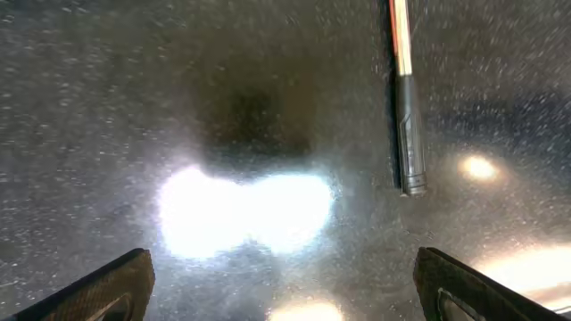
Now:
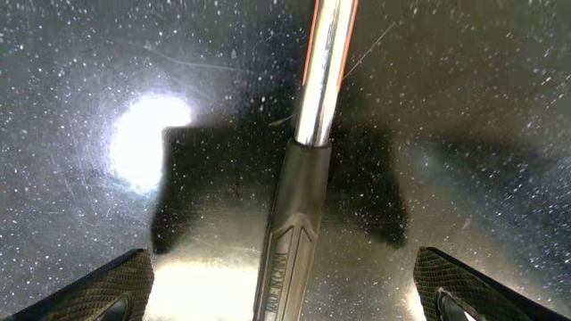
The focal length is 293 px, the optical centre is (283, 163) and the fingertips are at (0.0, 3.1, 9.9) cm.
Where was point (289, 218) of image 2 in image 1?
[406, 110]
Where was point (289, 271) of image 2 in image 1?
[414, 138]
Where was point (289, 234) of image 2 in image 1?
[409, 119]
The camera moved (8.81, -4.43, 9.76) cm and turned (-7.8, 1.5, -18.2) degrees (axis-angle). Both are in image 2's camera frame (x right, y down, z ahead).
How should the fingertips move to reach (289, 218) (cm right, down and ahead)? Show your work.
Match in image 1: (406, 110)
Lens distortion: small
Corrected for the turn = (406, 110) rotated by (7.8, -1.5, 18.2) degrees = (417, 110)
Disparity in x = 417 - 289 = 128 px
Pixels from centre = 417 - 283 = 134 px
Depth = (focal length × move right - pixels from centre × move ahead) / disparity = (293 × 8.81 - 134 × 9.76) / 128 = (2581.33 - 1307.84) / 128 = 1273.49 / 128 = 9.9 cm
Right of the camera = (x - centre x) × depth / focal length = (289 - 283) × 9.9 / 293 = 0.2 cm
Down from the camera = (y - centre y) × depth / focal length = (218 - 163) × 9.9 / 293 = 1.9 cm
Offset = (right, down, depth) - fingertips = (0.2, 1.9, 9.9) - (0.0, 3.1, 9.9) = (0.2, -1.2, 0.0) cm
Is that point where the fingertips would close? maybe
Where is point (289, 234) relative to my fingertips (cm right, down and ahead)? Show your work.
Match in image 1: (409, 119)
Lens distortion: small
Corrected for the turn = (409, 119) rotated by (7.8, -1.5, 18.2) degrees = (416, 120)
Disparity in x = 416 - 289 = 127 px
Pixels from centre = 416 - 283 = 133 px
Depth = (focal length × move right - pixels from centre × move ahead) / disparity = (293 × 8.81 - 133 × 9.76) / 127 = (2581.33 - 1298.08) / 127 = 1283.25 / 127 = 10.1 cm
Right of the camera = (x - centre x) × depth / focal length = (289 - 283) × 10.1 / 293 = 0.2 cm
Down from the camera = (y - centre y) × depth / focal length = (234 - 163) × 10.1 / 293 = 2.4 cm
Offset = (right, down, depth) - fingertips = (0.2, 2.4, 10.1) - (0.0, 3.1, 9.9) = (0.2, -0.7, 0.2) cm
Is that point where the fingertips would close? yes
